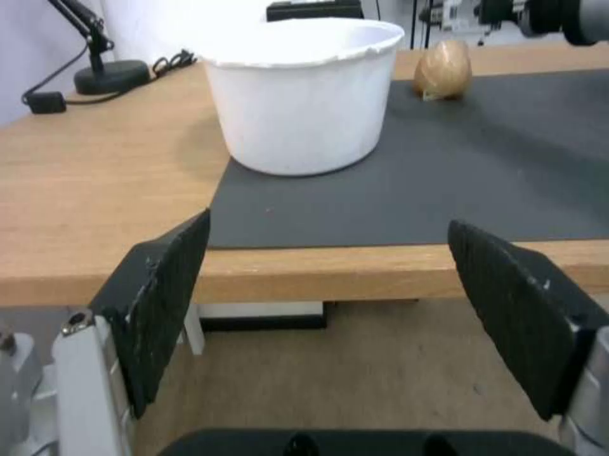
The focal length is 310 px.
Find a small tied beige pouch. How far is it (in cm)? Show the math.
Location: (444, 69)
Edge pixels: (414, 72), (471, 68)
Span in pixels = √((471 − 414)² + (72 − 68)²) = 57 px
Physical span ≈ 8.1 cm
Depth = focal length × physical span / span in pixels = 310 × 8.1 / 57 = 44.1 cm
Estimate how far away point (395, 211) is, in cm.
28.5
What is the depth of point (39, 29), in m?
0.756
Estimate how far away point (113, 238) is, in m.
0.286
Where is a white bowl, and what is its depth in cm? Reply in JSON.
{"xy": [297, 94], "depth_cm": 27.6}
